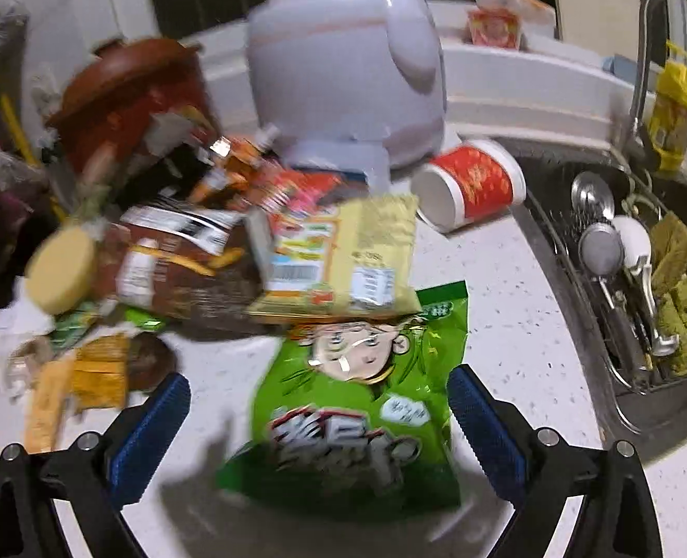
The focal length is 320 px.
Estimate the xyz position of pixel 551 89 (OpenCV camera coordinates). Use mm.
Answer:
(347, -307, 372)

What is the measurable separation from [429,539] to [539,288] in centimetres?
17.7

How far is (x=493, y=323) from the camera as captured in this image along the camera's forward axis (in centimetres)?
18.6

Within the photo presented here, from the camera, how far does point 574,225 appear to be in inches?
12.37

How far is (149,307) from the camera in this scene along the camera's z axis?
176 mm

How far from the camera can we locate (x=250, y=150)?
0.868 feet

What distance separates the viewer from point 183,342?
0.200m

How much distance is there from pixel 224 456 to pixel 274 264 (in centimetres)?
11.1

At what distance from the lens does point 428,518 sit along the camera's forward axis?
0.114 metres

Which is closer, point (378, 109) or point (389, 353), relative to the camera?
point (389, 353)

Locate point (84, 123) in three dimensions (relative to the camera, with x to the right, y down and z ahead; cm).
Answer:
(-26.7, -16.8, 22.3)

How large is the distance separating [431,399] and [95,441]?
0.455ft

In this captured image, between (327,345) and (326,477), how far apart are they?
6.4 centimetres

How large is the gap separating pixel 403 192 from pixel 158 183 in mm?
222

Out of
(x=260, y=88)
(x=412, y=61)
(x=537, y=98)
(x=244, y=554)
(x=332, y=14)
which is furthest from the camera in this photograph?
(x=537, y=98)

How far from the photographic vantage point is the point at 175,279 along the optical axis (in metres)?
0.163

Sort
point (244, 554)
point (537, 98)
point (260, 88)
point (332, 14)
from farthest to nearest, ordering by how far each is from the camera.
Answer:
point (537, 98)
point (260, 88)
point (332, 14)
point (244, 554)

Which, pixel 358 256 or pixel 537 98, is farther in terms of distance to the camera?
pixel 537 98

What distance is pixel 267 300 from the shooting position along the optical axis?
165 millimetres

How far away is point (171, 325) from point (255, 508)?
146mm

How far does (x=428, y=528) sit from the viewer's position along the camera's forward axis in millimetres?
111

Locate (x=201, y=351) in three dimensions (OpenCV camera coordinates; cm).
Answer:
(-9.4, 4.8, 19.5)

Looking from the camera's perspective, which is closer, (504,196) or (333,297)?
(333,297)
